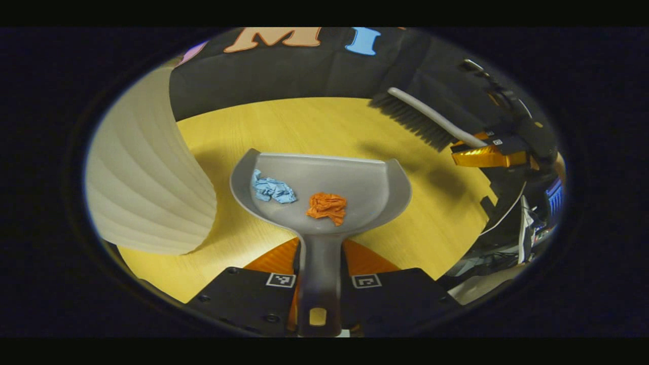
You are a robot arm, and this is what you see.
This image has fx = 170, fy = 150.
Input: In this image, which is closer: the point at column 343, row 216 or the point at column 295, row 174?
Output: point at column 343, row 216
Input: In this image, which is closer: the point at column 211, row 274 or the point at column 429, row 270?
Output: point at column 211, row 274
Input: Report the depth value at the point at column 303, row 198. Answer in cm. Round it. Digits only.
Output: 19
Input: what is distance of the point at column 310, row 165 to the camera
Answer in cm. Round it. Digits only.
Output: 22
